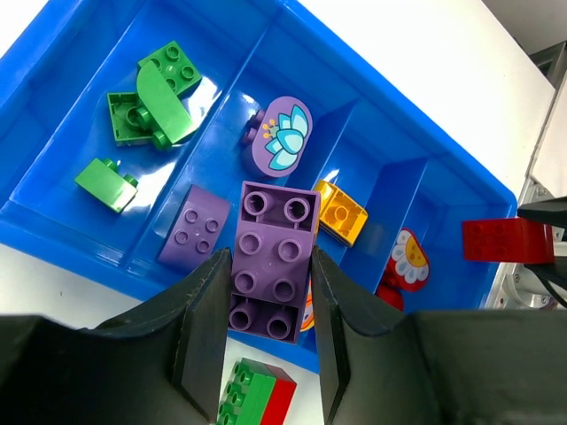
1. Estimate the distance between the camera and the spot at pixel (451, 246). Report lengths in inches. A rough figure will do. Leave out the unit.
13
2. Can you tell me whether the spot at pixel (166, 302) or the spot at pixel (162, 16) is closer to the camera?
spot at pixel (166, 302)
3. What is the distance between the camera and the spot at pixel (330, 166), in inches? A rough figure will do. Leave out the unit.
12
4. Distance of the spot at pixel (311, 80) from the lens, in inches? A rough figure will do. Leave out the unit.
10
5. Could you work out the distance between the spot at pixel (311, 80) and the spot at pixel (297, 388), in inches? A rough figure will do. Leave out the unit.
10
